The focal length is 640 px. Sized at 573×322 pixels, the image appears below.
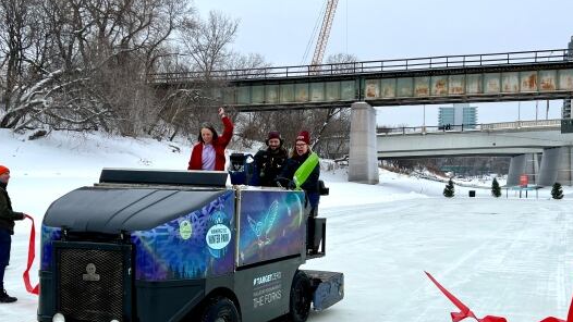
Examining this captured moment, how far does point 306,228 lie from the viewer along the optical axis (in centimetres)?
735

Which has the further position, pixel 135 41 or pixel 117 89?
pixel 135 41

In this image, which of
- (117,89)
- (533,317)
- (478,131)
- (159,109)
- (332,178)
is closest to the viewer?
(533,317)

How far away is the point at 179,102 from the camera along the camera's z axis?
1796 inches

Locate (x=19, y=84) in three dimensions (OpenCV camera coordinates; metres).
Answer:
(-14.04, -4.03, 33.09)

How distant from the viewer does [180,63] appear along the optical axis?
54.2 metres

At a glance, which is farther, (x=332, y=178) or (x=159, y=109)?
(x=332, y=178)

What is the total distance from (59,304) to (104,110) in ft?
102

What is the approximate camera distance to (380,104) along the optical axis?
4959 cm

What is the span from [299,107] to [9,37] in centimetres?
2161

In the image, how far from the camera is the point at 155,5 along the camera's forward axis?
43.6 m

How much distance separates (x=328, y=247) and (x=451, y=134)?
55343 mm

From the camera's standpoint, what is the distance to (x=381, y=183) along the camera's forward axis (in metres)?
54.5

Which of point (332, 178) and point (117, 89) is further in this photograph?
point (332, 178)

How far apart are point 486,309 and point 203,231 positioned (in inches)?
183

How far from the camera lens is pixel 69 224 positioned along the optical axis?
5.08m

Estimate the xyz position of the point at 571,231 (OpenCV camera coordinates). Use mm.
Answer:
(8670, 2149, 19807)

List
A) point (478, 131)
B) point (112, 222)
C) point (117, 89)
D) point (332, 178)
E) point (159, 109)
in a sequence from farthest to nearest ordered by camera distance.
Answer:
point (478, 131) → point (332, 178) → point (159, 109) → point (117, 89) → point (112, 222)

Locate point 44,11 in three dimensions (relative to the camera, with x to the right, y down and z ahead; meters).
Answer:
(-14.51, -8.96, 37.90)

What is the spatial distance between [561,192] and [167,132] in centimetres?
2981

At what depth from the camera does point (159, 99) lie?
44984 mm

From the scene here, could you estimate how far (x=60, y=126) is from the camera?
114 feet

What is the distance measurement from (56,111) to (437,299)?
96.6ft
